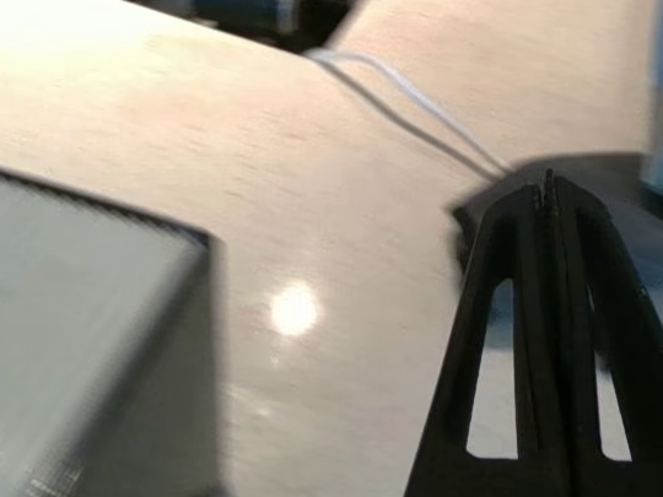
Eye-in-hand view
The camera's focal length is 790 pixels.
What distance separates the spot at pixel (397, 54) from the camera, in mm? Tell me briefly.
Somewhere near 563 mm.
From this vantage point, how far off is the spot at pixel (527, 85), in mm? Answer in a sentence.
It's about 550 mm away.
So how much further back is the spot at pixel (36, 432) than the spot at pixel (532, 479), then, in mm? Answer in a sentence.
It's 115 mm deeper.
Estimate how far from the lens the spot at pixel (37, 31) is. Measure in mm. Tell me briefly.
About 536 mm.
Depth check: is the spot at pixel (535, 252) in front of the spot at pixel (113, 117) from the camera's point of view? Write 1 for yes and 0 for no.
1
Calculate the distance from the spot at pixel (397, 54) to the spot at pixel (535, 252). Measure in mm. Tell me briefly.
~481 mm
